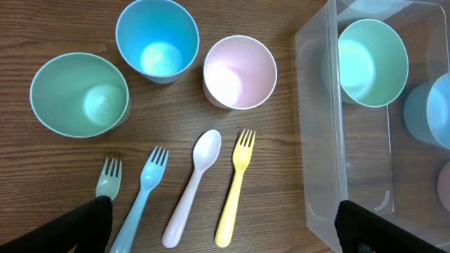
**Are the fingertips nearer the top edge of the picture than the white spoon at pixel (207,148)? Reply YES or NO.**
NO.

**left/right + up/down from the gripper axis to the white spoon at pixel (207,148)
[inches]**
1.0 inches to the left, then 3.3 inches down.

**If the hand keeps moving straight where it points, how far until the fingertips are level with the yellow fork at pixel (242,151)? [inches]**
7.6 inches.

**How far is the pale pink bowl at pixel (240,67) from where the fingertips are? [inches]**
8.8 inches.

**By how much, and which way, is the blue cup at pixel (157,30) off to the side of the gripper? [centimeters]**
8.0 centimeters to the left.

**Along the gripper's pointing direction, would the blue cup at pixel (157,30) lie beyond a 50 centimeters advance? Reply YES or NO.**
NO.

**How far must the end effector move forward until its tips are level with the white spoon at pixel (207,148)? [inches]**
7.2 inches.

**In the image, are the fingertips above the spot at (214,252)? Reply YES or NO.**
YES.

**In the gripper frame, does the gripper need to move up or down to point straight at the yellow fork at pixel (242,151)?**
Down.

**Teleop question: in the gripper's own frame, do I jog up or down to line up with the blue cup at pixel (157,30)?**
Up.

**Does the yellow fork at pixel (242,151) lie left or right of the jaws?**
Right.

